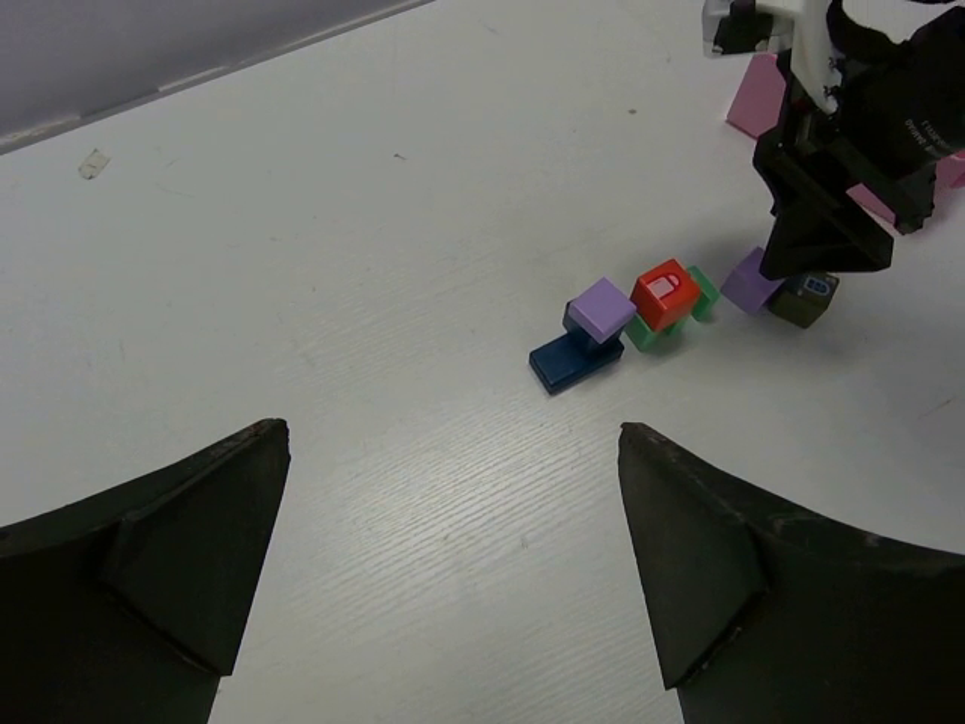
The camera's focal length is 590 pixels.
[request] How far does the hand have to reach forward to get level with the cube located at (561,365)? Measure in cm. No need to be exact. Tell me briefly.
[reply] The cube located at (561,365): 17 centimetres.
[request] In the approach direction, what's the distance between the fingertips and the red-orange block located at (665,294)? Measure in cm. No need to be exact. Tell me briefly.
[reply] 19 centimetres along the approach axis.
[request] Which way to the red-orange block located at (665,294) from the tool tip, left or right? Tell me briefly.
[reply] Right, that's it.
[request] Teleop check — nudging the hand 9 centimetres forward, would it still be short of the green block located at (709,293)? Return a boolean.
[reply] true
[request] How far must the jaws travel forward to reach the level of the purple block located at (600,309)? Measure in cm. No need to be exact. Tell me briefly.
[reply] Close to 18 centimetres.
[request] State whether the cube located at (561,365) appears left or right of the gripper. Tell me briefly.
[reply] Easy: right.
[request] Looking at the gripper, is the green block located at (709,293) off to its left or its right? Tell me briefly.
[reply] Pretty sure it's right.
[request] Would you need to slide right to line up with the purple block located at (600,309)? Return a boolean.
[reply] true
